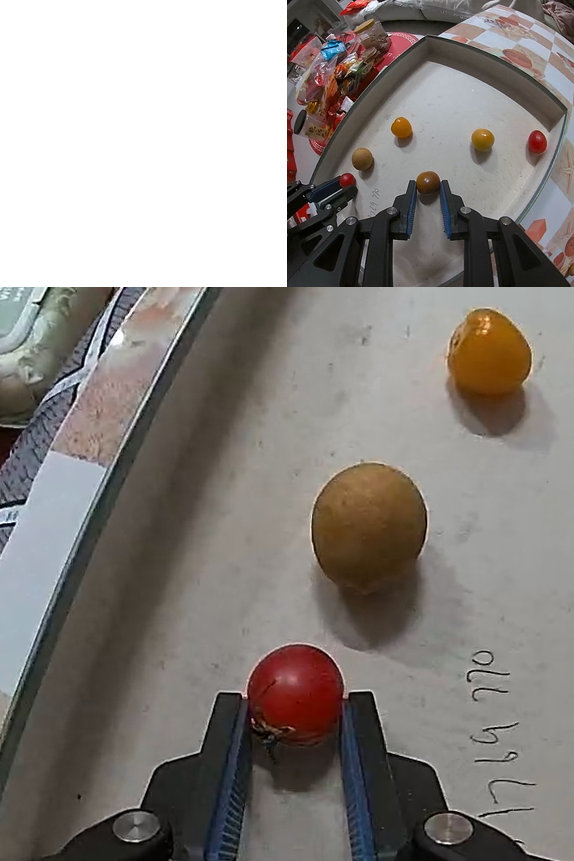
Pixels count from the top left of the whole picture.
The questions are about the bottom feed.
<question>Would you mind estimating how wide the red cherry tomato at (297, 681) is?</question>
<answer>0.7 inches</answer>
